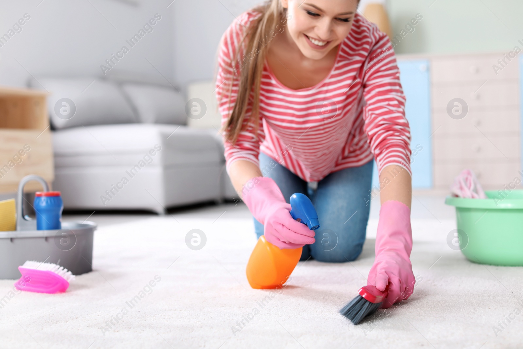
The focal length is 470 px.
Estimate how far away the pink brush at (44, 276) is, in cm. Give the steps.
Opposite edges: (18, 268), (74, 276)
True size parallel to the image plane ≈ 11.6 cm
Apparent size = √((74 − 18)² + (276 − 268)²) = 57 px
Distance = focal length × true size / apparent size = 470 × 11.6 / 57 = 95.6 cm
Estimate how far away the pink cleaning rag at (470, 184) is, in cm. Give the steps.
Opposite edges: (451, 190), (483, 190)
True size parallel to the image plane ≈ 7.7 cm
Apparent size = 483 − 451 = 32 px
Distance = focal length × true size / apparent size = 470 × 7.7 / 32 = 113.1 cm
